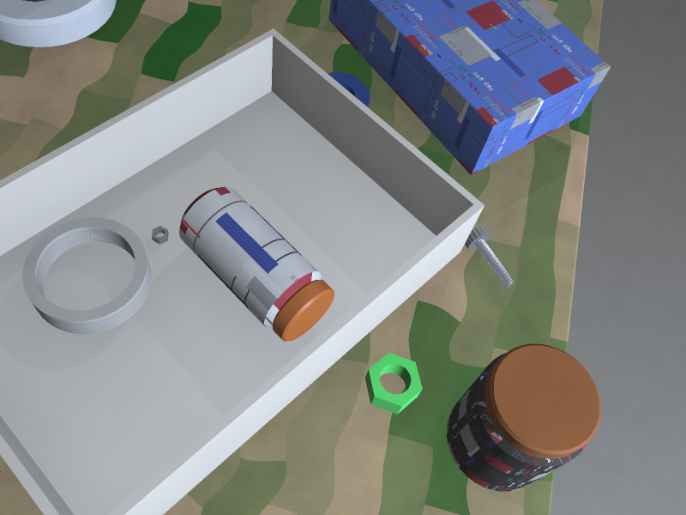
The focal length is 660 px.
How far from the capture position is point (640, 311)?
1627 mm

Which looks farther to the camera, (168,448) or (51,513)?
(168,448)

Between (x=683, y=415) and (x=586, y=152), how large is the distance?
1.080 m

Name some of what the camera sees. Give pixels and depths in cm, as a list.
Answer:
- nut [400,369]: 52.5 cm
- bolt [488,254]: 58.5 cm
- jar [523,417]: 41.5 cm

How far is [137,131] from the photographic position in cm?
56.5

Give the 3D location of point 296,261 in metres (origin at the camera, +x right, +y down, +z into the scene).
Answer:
(-0.036, 0.003, 0.509)

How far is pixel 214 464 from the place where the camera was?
0.474 metres

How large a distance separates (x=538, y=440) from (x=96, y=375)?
1.069 feet

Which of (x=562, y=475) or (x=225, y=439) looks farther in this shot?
(x=562, y=475)

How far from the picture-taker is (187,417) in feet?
1.630

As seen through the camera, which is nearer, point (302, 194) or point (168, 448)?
point (168, 448)

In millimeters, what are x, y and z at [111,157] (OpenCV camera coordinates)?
(-198, -86, 563)

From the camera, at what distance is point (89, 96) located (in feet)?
2.117

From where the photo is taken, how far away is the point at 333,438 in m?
0.504

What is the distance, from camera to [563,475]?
1.400m

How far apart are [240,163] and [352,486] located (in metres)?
0.308

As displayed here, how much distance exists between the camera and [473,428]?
1.468ft

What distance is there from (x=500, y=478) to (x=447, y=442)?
0.059m
